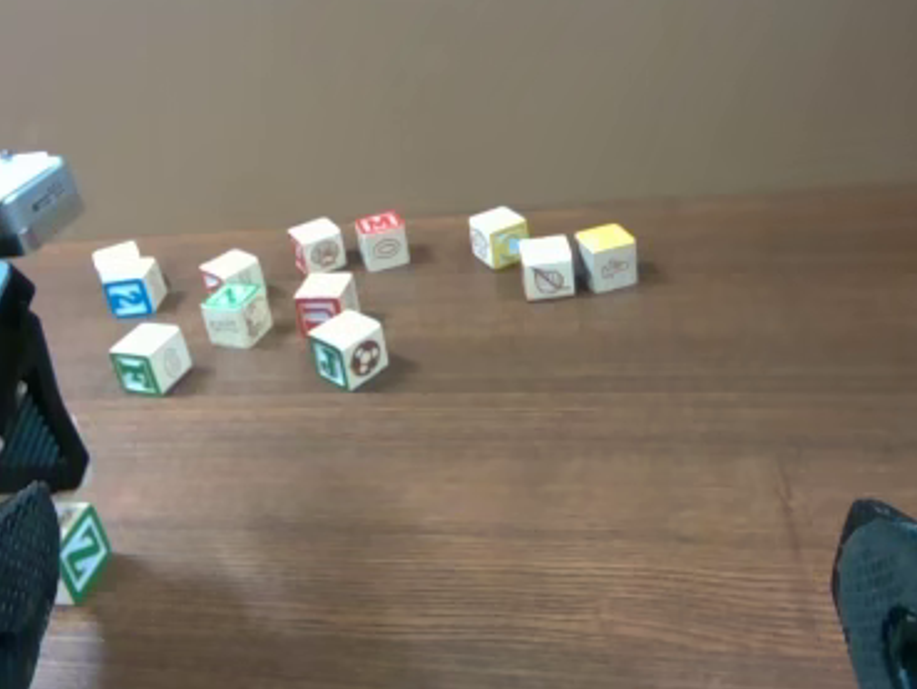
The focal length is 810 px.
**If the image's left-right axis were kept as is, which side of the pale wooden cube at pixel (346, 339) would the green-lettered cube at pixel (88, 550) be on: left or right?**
Left

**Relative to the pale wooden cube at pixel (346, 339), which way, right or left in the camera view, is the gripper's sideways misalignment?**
Right

